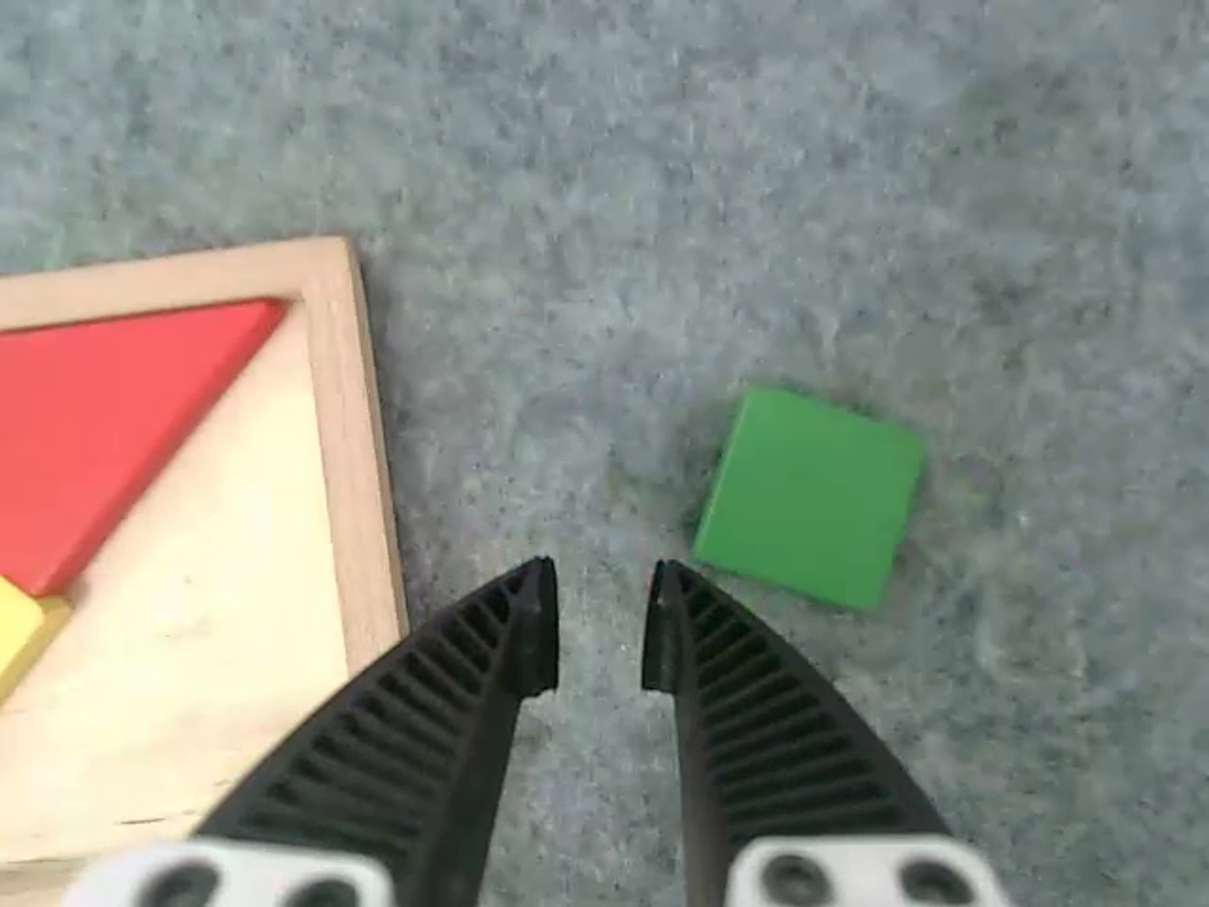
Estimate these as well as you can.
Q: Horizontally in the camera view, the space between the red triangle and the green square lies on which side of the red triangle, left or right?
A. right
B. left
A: A.
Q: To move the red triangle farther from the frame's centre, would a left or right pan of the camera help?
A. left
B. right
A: B.
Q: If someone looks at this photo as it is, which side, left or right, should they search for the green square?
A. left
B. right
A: B.
